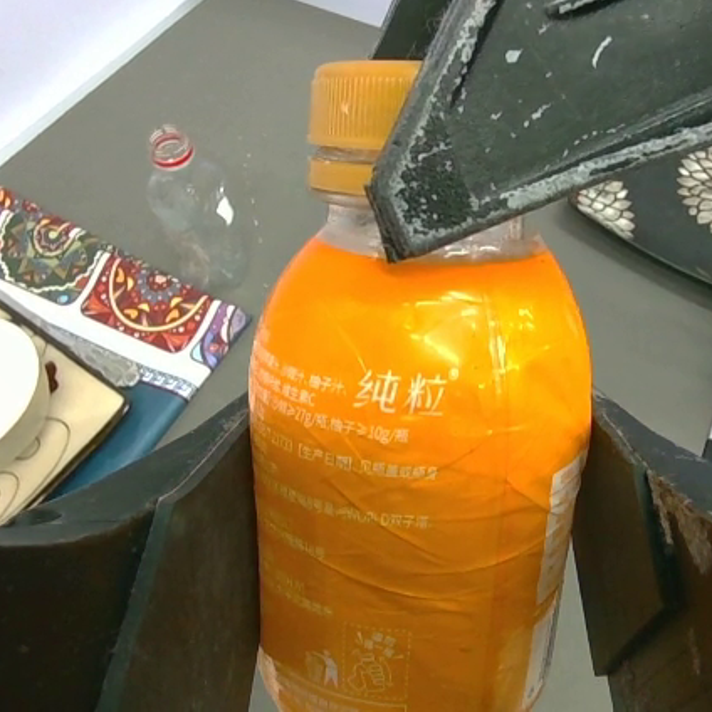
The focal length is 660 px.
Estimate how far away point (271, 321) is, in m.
0.11
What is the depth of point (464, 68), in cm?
8.1
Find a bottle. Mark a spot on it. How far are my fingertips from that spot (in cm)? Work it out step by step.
Where the fingertips would meet: at (424, 394), depth ≈ 14.9 cm
Bottle: at (420, 388), depth ≈ 9.2 cm
Ahead = object depth - fingertip depth = 9.2 - 14.9 = -5.7 cm
Right of the fingertips ≈ -0.1 cm
Down from the fingertips ≈ -0.8 cm
Total distance = √(ahead² + right² + down²) = √((-5.7)² + (-0.1)² + (-0.8)²) = 5.8 cm
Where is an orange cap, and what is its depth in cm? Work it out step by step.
Position in the image: (356, 98)
Edge pixels: (357, 193), (368, 60)
Apparent size = √((368 - 357)² + (193 - 60)²) = 133 px
Actual size ≈ 1.9 cm
Depth = focal length × actual size / apparent size = 660 × 1.9 / 133 = 9.4 cm
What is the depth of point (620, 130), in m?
0.09
